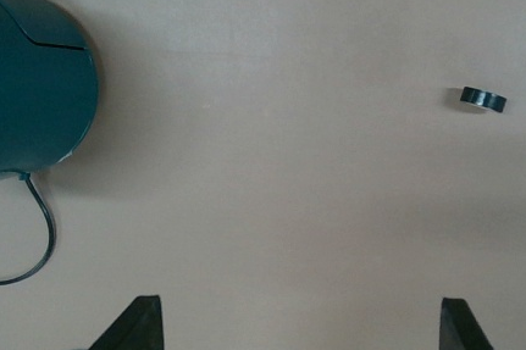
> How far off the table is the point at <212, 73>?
0.00 metres.
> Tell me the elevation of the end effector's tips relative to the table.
0.45 metres.
